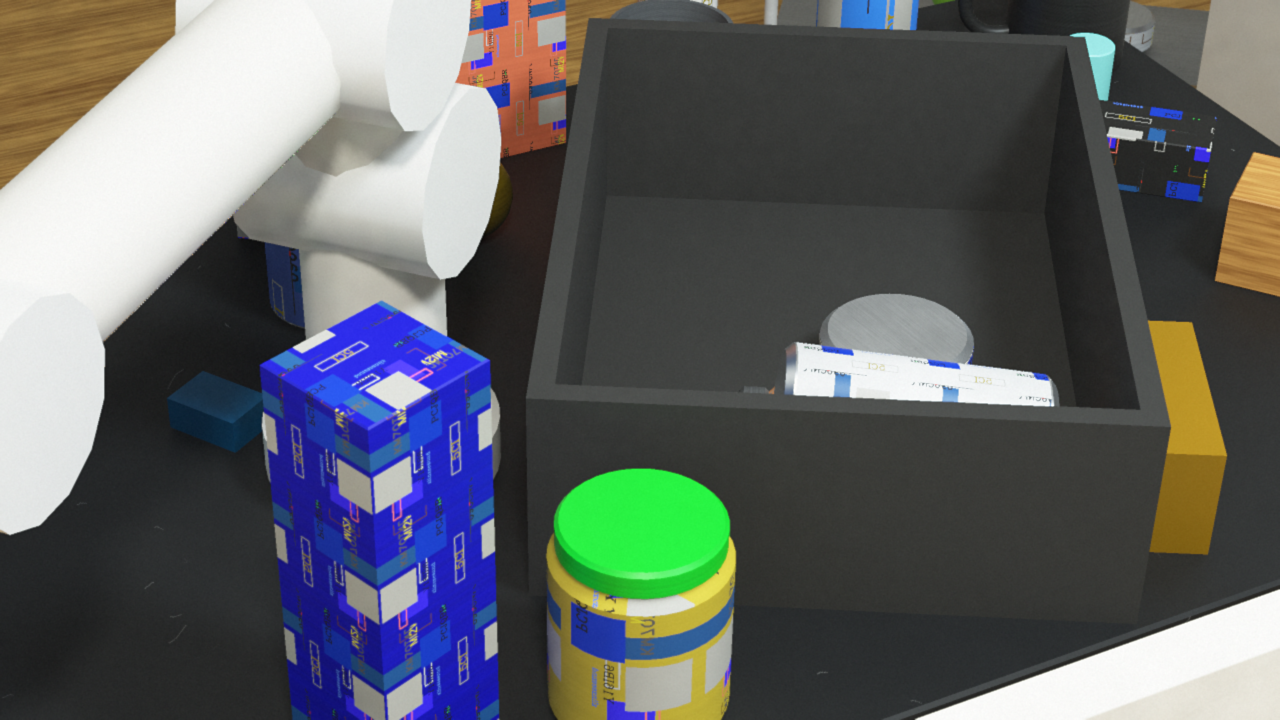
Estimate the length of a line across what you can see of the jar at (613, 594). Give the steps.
Real span ~ 8.3 cm
Edges: (547, 594), (733, 594)
Span in the image = 733 - 547 = 186 px
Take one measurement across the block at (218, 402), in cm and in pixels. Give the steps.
Real span ~ 3.6 cm
Edges: (204, 440), (227, 380)
Span in the image = sqrt((227 - 204)**2 + (440 - 380)**2) = 64 px
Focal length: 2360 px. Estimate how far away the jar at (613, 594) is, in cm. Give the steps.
Depth = focal length * real span / span in the image = 2360 * 8.3 / 186 = 105.3 cm
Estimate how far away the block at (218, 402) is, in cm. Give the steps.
Depth = focal length * real span / span in the image = 2360 * 3.6 / 64 = 132.8 cm
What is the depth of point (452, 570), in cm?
100.3
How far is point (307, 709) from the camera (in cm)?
105.5
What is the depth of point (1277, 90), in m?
1.828
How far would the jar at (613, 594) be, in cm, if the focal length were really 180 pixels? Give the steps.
Depth = focal length * real span / span in the image = 180 * 8.3 / 186 = 8.0 cm
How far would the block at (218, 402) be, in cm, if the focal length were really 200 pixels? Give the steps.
Depth = focal length * real span / span in the image = 200 * 3.6 / 64 = 11.2 cm
